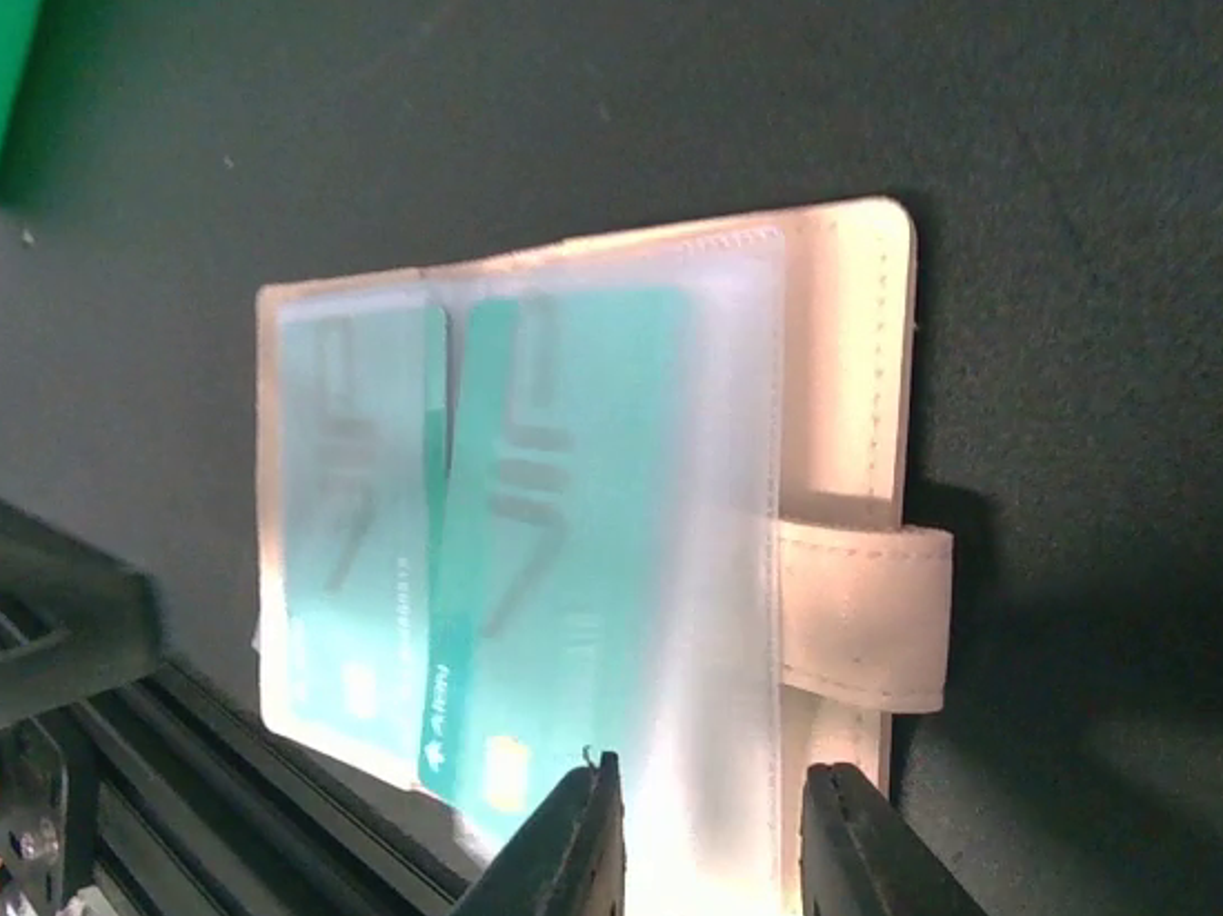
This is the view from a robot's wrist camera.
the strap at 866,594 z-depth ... 4 inches
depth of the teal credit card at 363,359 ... 7 inches
